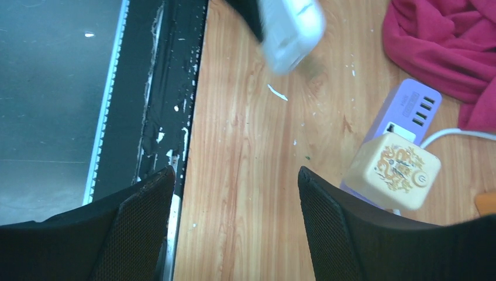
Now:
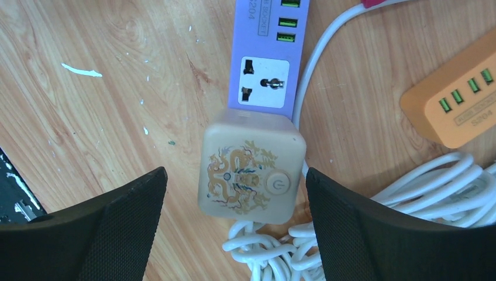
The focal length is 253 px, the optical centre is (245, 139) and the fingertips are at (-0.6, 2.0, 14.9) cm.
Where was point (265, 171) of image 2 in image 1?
[415, 168]
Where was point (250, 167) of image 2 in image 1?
[406, 162]
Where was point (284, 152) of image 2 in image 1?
[429, 162]
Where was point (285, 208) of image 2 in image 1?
[419, 198]
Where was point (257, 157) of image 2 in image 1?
[413, 158]
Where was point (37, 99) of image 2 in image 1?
[239, 94]
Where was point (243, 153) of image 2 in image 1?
[405, 153]
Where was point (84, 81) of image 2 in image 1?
[275, 98]
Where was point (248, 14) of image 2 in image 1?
[400, 102]
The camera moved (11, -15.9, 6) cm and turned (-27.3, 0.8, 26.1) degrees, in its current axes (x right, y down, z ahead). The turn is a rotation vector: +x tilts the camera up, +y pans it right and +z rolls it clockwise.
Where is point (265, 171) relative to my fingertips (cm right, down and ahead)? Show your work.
In image 1: (415, 168)
Lens distortion: small
Corrected for the turn = (415, 168) rotated by (27.3, -0.8, -26.1) degrees = (399, -44)
Parallax in y = -44 - 171 = -215 px
Pixels from centre = -44 - 139 = -183 px
Depth = (focal length * move down - pixels from centre * move ahead) / parallax = (253 * (-15.9) - (-183) * 6) / (-215) = (-4022.7 - (-1098)) / (-215) = -2924.7 / (-215) = 13.6 cm
Right of the camera = (x - centre x) * depth / focal length = (265 - 245) * 13.6 / 253 = 1.1 cm
Down from the camera = (y - centre y) * depth / focal length = (171 - 139) * 13.6 / 253 = 1.7 cm
Offset = (right, down, depth) - fingertips = (1.1, 1.7, 13.6) - (-0.6, 2.0, 14.9) = (1.7, -0.3, -1.3) cm
If I closed now, would that point be between the fingertips? maybe
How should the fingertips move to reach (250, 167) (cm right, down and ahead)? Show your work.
In image 1: (406, 162)
Lens distortion: small
Corrected for the turn = (406, 162) rotated by (27.3, -0.8, -26.1) degrees = (388, -46)
Parallax in y = -46 - 167 = -213 px
Pixels from centre = -46 - 139 = -185 px
Depth = (focal length * move down - pixels from centre * move ahead) / parallax = (253 * (-15.9) - (-185) * 6) / (-213) = (-4022.7 - (-1110)) / (-213) = -2912.7 / (-213) = 13.7 cm
Right of the camera = (x - centre x) * depth / focal length = (250 - 245) * 13.7 / 253 = 0.3 cm
Down from the camera = (y - centre y) * depth / focal length = (167 - 139) * 13.7 / 253 = 1.5 cm
Offset = (right, down, depth) - fingertips = (0.3, 1.5, 13.7) - (-0.6, 2.0, 14.9) = (0.9, -0.5, -1.2) cm
If I closed now, would that point be between the fingertips? maybe
